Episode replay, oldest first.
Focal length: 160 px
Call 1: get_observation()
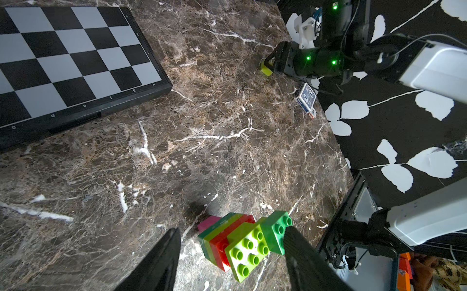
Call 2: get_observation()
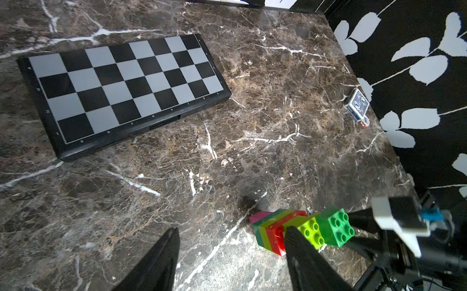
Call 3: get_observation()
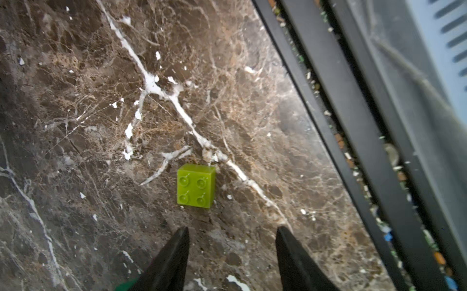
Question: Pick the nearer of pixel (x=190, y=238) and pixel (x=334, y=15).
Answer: pixel (x=334, y=15)

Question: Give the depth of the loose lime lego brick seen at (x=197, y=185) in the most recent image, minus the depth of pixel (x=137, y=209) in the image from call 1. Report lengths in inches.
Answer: -3.6

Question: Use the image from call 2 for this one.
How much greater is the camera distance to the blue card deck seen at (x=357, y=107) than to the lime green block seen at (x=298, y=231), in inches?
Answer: 17.1

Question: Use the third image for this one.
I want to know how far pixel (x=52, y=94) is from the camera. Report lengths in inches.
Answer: 6.9

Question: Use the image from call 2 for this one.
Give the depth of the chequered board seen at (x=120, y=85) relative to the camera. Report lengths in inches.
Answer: 10.1

